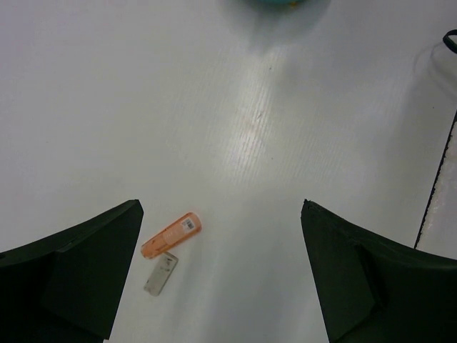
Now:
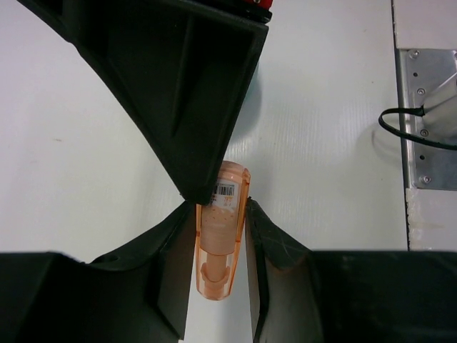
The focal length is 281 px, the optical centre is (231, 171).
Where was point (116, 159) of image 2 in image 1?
[169, 26]
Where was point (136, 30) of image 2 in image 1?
moved
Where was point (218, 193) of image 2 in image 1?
moved
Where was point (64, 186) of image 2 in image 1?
[114, 42]
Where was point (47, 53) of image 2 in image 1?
out of view
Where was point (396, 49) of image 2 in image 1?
out of view
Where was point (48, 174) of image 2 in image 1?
[100, 26]
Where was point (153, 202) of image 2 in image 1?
[198, 76]
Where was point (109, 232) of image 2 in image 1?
[150, 95]
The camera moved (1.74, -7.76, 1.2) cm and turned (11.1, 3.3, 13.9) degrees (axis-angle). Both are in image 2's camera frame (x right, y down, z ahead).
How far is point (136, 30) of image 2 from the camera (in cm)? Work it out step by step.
In image 1: it moved, so can't triangulate
Estimated depth ~ 9.7 cm
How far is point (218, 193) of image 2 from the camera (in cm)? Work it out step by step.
In image 1: it moved, so can't triangulate
Estimated depth ~ 13.7 cm
